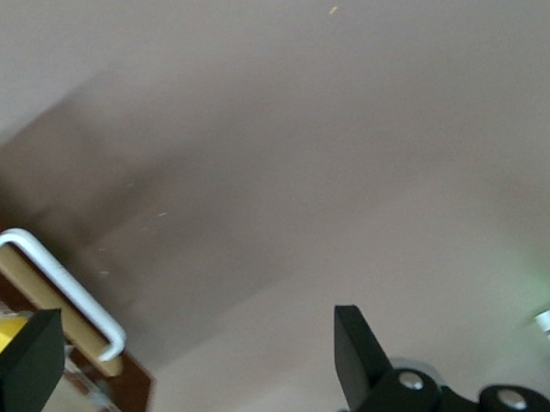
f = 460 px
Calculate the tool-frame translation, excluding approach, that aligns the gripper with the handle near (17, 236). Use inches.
left 7.2, then down 2.0

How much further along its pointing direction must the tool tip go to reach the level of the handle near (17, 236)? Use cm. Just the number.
25.7

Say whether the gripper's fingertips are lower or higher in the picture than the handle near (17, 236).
lower

